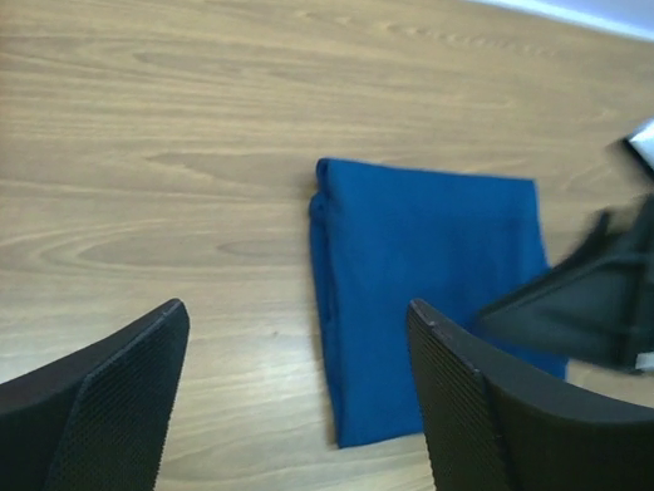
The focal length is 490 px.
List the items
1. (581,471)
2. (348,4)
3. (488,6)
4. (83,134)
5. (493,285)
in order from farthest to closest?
(488,6), (348,4), (493,285), (83,134), (581,471)

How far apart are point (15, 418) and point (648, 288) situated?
28.9 cm

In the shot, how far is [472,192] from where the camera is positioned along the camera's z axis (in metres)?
0.457

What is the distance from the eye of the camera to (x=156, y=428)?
0.401ft

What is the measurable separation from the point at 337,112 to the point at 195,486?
325 mm

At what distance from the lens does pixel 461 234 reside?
17.03 inches

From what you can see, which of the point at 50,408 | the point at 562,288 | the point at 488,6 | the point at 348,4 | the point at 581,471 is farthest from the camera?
the point at 488,6

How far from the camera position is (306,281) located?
385 millimetres

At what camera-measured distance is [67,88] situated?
365 mm

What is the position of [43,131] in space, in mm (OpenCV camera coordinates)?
(-205, -82, 347)

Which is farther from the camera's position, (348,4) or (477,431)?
(348,4)

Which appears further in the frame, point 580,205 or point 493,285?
point 580,205

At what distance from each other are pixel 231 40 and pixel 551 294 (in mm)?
337

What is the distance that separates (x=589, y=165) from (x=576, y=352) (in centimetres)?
36.4

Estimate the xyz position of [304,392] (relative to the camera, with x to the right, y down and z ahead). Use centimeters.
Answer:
(-1.7, 10.7, 35.5)

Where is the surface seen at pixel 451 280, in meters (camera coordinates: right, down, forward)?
(0.104, 0.030, 0.416)

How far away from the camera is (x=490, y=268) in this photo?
434 mm

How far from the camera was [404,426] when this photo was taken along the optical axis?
0.364m

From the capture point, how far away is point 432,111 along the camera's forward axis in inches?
19.65

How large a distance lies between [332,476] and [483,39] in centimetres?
49.3

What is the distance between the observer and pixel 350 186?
39.1 centimetres

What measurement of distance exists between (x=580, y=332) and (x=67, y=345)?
0.311m

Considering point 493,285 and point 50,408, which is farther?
point 493,285
